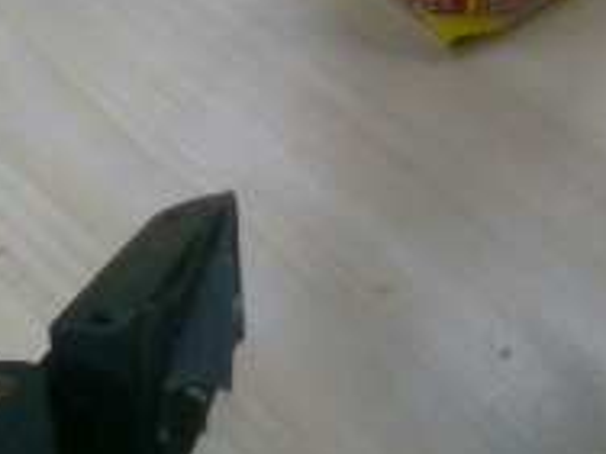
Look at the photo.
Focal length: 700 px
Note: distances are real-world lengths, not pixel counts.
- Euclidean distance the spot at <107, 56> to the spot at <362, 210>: 72 millimeters
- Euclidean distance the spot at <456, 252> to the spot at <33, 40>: 112 millimeters
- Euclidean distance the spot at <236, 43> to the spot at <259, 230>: 49 millimeters
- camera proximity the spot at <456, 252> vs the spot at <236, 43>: the spot at <456, 252>
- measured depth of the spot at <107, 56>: 169 millimeters
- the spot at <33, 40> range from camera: 174 millimeters
